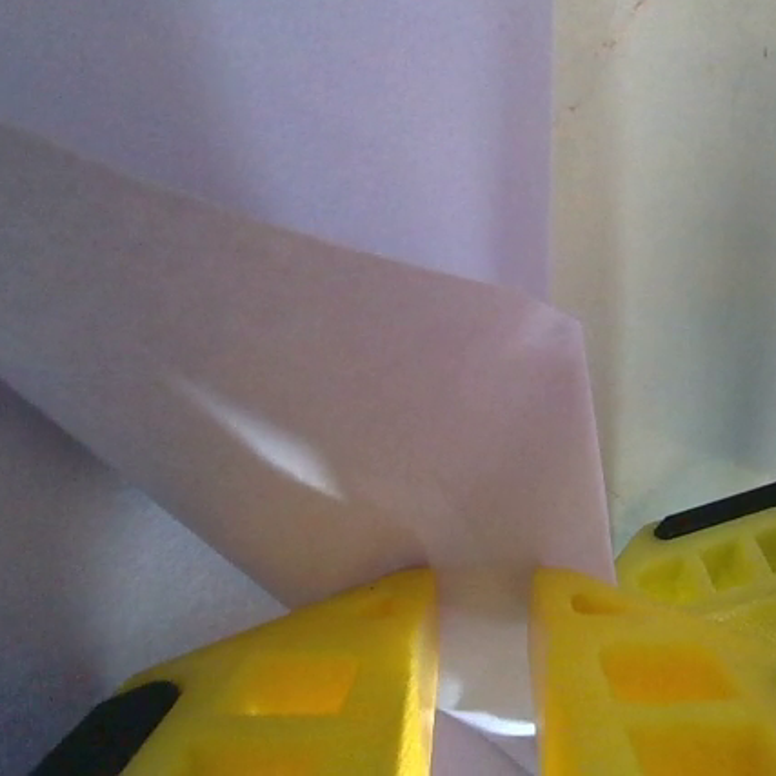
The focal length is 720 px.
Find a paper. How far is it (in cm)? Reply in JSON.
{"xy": [349, 417], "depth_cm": 7.5}
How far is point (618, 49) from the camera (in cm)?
11.0
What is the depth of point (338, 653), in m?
0.070
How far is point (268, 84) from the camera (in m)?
0.070
